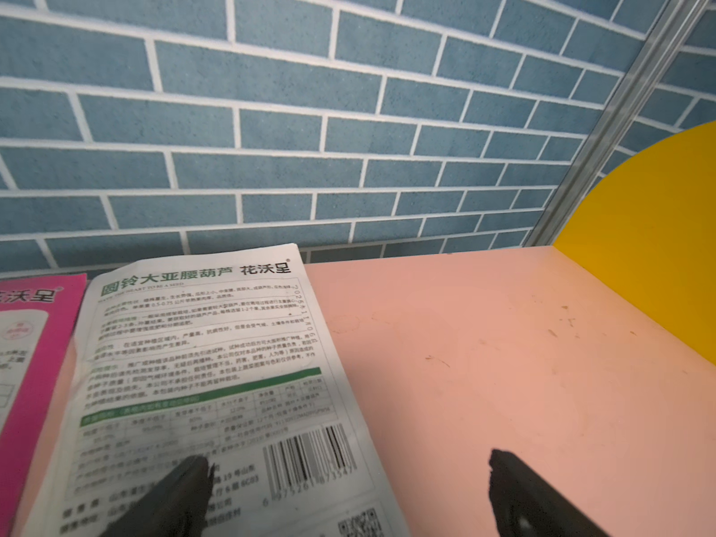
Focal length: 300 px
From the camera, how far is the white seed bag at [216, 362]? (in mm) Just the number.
136
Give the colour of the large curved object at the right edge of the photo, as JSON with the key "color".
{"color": "yellow"}
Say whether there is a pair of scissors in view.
No, there are no scissors.
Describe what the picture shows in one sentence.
A white packet printed with Chinese text and a barcode lies on a pink surface beside part of a bright pink packet, with a blue brick-patterned wall behind and a curved yellow object on the right.
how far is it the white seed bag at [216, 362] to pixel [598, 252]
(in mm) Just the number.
317
